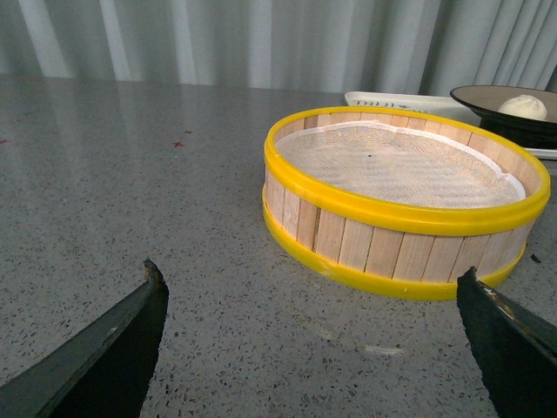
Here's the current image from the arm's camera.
Prompt: How far do the fingertips need to slide left or right to match up with the yellow-rimmed wooden-slat steamer basket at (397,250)?
1) 62 millimeters to the right
2) 62 millimeters to the left
Response: 1

Prompt: How far past the fingertips, in the pointing direction, is the yellow-rimmed wooden-slat steamer basket?
1) 90 millimeters
2) 32 millimeters
3) 54 millimeters
Response: 1

